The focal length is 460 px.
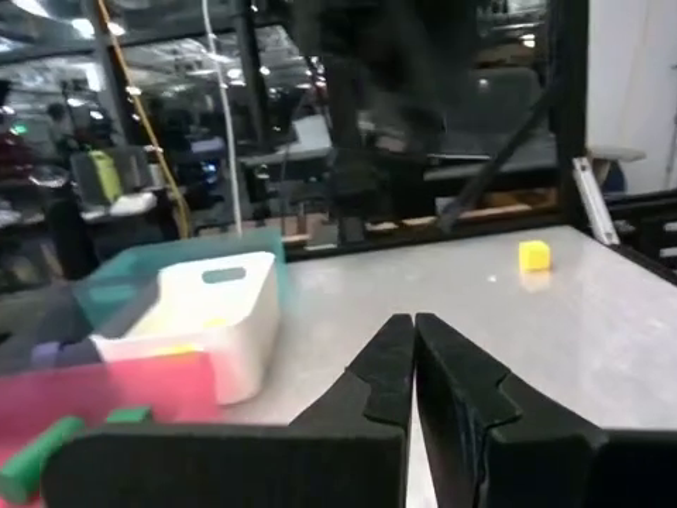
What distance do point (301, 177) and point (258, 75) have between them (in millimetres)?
276

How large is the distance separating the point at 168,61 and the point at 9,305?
2001 mm

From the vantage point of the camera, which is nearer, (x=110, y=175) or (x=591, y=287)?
(x=591, y=287)

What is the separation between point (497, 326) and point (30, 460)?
41.7 cm

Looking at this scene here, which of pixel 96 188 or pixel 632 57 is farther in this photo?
pixel 632 57

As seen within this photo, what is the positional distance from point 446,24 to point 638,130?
3.081m

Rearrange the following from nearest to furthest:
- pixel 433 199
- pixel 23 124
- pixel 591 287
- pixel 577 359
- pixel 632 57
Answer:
1. pixel 577 359
2. pixel 591 287
3. pixel 433 199
4. pixel 632 57
5. pixel 23 124

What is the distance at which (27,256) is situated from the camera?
10.637ft

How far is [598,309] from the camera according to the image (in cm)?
46.9

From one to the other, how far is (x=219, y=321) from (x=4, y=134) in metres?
3.299

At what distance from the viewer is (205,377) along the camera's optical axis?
1.215ft

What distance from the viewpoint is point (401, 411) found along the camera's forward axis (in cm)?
6.3

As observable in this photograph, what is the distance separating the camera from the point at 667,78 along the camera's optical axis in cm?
259.1

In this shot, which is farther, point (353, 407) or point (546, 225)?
point (546, 225)

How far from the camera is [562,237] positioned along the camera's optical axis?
68.4 centimetres

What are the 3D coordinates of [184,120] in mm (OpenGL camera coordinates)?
(-1092, 944, -3289)

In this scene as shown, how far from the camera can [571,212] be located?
72.3 cm

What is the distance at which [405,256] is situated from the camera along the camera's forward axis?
2.333 feet

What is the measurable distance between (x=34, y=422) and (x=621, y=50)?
320.1cm

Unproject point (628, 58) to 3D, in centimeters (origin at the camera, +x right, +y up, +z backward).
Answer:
(170.3, 114.8, -259.3)

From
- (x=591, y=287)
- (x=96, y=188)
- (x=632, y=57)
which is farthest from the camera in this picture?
(x=632, y=57)

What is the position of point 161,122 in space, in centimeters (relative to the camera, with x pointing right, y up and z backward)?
(-124.9, 93.2, -328.4)

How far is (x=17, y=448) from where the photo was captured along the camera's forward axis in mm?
392
